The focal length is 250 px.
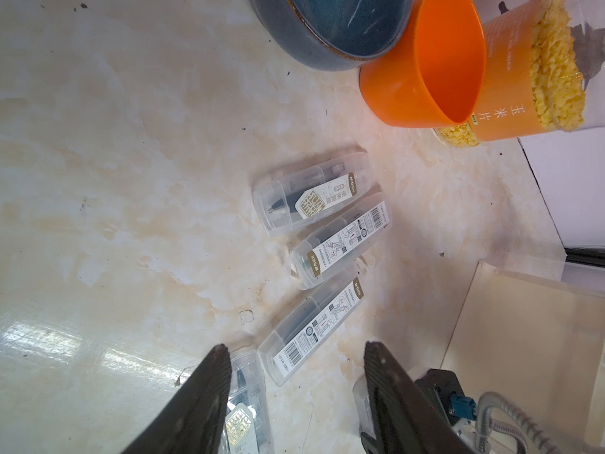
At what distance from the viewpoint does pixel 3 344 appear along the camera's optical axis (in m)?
0.14

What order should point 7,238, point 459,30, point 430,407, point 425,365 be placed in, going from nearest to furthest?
point 430,407
point 7,238
point 459,30
point 425,365

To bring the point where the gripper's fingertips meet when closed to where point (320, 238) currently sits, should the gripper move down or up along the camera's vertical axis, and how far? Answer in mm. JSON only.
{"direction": "up", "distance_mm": 38}

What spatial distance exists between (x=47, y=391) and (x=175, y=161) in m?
0.16

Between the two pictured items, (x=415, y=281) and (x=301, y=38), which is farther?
(x=415, y=281)

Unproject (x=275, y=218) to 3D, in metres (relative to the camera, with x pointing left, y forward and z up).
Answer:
(0.023, 0.210, 0.007)

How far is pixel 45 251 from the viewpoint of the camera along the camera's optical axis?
0.15m

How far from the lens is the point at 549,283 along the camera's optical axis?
377 millimetres

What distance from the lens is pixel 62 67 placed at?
0.14 meters

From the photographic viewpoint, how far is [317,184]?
228 mm

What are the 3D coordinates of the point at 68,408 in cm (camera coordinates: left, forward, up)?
(14.9, 16.1, -10.8)

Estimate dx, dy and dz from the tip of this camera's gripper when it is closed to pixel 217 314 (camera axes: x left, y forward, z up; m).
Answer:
(0.066, 0.110, -0.019)

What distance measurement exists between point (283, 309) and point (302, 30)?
0.681 ft

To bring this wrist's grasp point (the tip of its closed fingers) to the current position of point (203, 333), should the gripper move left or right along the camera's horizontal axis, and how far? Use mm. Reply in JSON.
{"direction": "left", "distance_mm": 76}

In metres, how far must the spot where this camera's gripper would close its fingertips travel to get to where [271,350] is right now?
0.14

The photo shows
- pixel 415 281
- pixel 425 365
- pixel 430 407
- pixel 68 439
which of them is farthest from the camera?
pixel 425 365

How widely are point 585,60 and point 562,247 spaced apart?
688 millimetres

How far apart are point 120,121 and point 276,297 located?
0.17 meters

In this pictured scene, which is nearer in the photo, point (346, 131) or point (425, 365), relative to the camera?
point (346, 131)

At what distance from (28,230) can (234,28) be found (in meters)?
0.19

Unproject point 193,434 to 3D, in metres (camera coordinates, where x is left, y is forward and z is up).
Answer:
(0.029, 0.068, -0.051)

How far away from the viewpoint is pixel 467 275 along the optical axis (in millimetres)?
429

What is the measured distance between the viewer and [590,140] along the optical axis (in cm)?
50.1

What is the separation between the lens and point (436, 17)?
0.819ft

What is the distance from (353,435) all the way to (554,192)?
0.68 meters

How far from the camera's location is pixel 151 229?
0.576 ft

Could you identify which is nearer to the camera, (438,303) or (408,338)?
(408,338)
